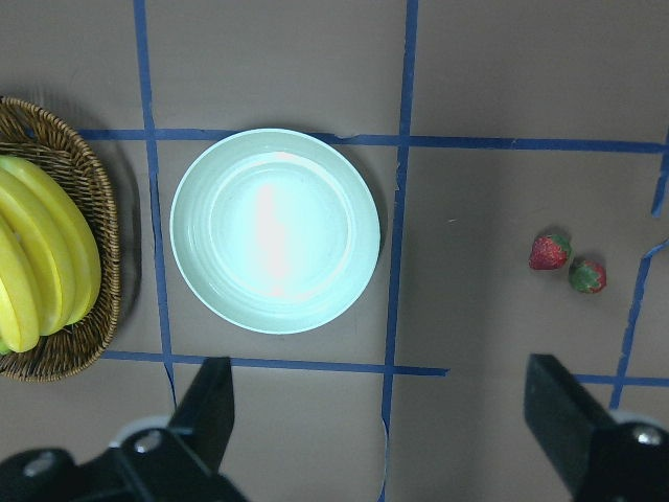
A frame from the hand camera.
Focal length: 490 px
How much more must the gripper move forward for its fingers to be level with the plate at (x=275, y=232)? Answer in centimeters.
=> 31.7 centimeters
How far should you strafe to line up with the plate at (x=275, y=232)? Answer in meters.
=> left: 0.084 meters
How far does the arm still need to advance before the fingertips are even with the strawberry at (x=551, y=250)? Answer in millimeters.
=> 289 millimeters
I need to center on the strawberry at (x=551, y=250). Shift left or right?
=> right
